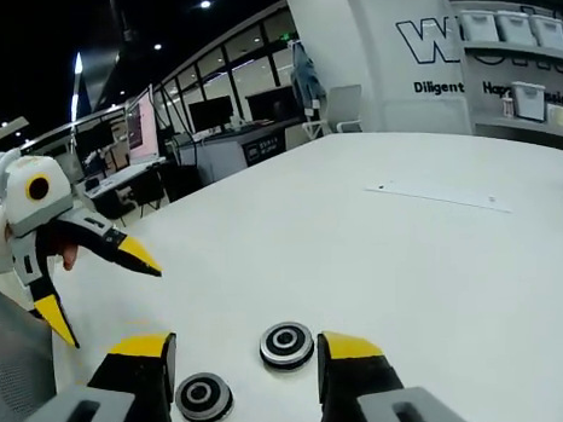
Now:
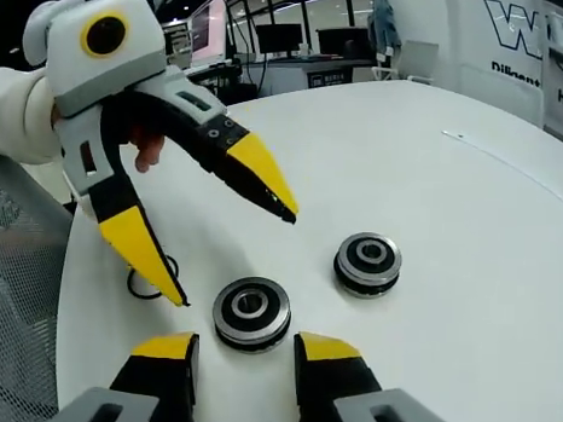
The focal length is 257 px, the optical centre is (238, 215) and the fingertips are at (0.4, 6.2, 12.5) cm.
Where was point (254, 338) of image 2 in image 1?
[205, 415]
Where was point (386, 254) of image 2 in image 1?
[296, 338]
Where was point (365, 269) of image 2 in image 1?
[281, 352]
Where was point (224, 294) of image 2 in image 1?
[181, 388]
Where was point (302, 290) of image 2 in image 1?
[239, 374]
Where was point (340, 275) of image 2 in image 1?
[264, 358]
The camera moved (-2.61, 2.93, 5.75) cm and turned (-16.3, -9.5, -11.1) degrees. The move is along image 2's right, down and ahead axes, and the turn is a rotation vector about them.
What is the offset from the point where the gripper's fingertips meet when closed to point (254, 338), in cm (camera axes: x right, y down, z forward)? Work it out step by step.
In image 1: (205, 415)
Lens distortion: too large to triangulate
Depth ≈ 11.4 cm
Right of the camera ≈ 0.8 cm
Down from the camera ≈ 6.0 cm
Offset = (right, down, depth) - fingertips = (0.8, 6.0, 11.4) - (0.4, 6.2, 12.5) = (0.4, -0.2, -1.1) cm
Between the fingers? yes
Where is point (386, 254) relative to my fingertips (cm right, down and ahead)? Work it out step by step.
In image 1: (296, 338)
Lens distortion: too large to triangulate
Depth ≈ 13.4 cm
Right of the camera ≈ 8.8 cm
Down from the camera ≈ 2.3 cm
Offset = (right, down, depth) - fingertips = (8.8, 2.3, 13.4) - (0.4, 6.2, 12.5) = (8.4, -3.9, 0.9) cm
Between the fingers? no
